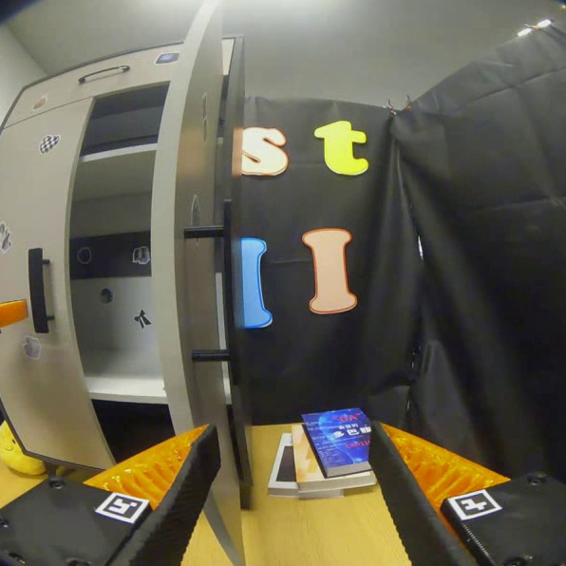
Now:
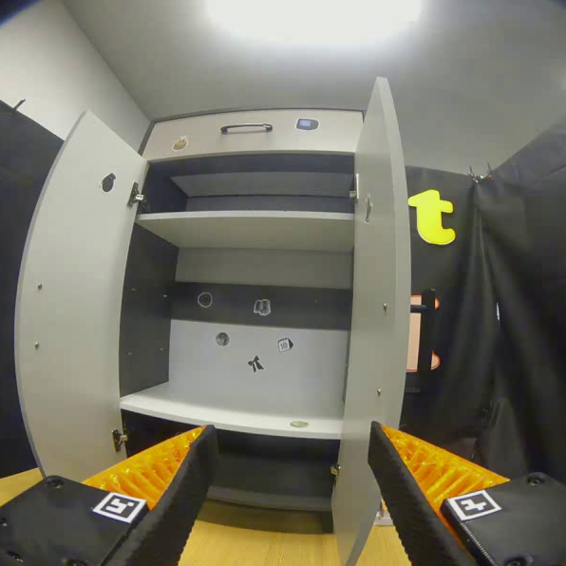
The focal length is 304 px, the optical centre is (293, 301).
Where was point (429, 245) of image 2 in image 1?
[338, 176]
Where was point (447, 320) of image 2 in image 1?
[363, 255]
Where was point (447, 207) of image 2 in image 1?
[360, 137]
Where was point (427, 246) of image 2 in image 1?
[336, 177]
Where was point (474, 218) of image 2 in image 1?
[391, 149]
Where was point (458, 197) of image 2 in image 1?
[373, 127]
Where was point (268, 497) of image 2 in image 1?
hidden
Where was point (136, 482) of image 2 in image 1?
on the gripper
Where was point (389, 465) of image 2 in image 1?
on the gripper
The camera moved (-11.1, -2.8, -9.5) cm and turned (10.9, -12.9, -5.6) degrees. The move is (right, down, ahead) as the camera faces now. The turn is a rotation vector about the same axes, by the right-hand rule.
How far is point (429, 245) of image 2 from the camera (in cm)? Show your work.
Same point in image 1: (338, 176)
Lens distortion: too large to triangulate
Depth by eye ≈ 96.5 cm
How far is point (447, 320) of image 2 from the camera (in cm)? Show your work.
Same point in image 1: (363, 255)
Lens distortion: too large to triangulate
Depth by eye ≈ 92.7 cm
